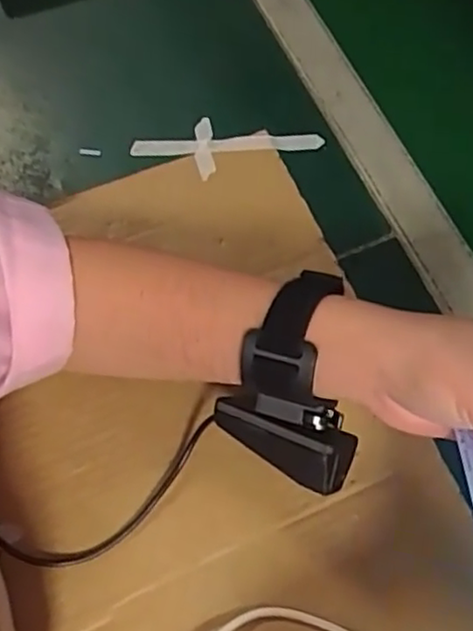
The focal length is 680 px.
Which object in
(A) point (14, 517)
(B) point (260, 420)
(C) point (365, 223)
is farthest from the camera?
(C) point (365, 223)

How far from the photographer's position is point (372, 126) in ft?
1.58

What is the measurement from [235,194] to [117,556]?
0.773 ft

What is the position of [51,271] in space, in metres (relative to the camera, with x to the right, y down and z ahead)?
(-0.091, -0.022, 0.336)

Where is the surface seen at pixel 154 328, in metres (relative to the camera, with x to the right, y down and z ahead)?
(-0.040, 0.006, 0.337)

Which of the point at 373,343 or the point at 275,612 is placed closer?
the point at 373,343

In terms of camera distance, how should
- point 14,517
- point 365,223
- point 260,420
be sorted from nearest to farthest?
1. point 260,420
2. point 14,517
3. point 365,223

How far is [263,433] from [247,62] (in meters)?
0.29

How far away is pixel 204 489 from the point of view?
15.41 inches

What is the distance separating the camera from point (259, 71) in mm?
493

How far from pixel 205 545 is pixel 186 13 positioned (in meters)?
0.38

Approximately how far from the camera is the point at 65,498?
390 millimetres

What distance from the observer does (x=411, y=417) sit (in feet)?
0.96

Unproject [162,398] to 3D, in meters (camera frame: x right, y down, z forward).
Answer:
(-0.044, 0.049, 0.413)

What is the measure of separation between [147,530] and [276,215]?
8.32 inches

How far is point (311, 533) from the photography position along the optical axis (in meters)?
0.38

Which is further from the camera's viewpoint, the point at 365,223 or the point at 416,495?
the point at 365,223

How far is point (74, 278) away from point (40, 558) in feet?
0.50

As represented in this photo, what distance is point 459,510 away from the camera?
1.279 feet

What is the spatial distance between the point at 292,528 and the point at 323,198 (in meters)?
0.21

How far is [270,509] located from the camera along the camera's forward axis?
387mm

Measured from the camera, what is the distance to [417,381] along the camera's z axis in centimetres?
27.4
